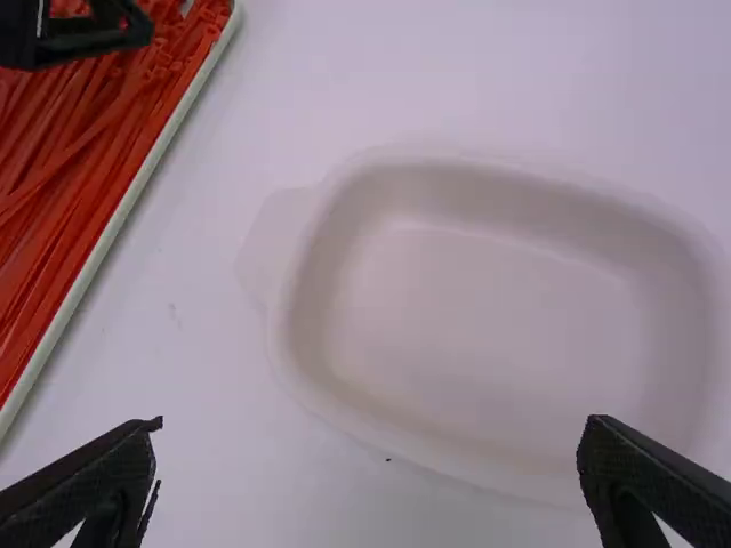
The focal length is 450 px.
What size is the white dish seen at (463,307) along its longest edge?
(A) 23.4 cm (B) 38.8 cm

A

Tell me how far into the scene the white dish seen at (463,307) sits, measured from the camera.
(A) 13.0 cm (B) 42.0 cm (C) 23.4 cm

C

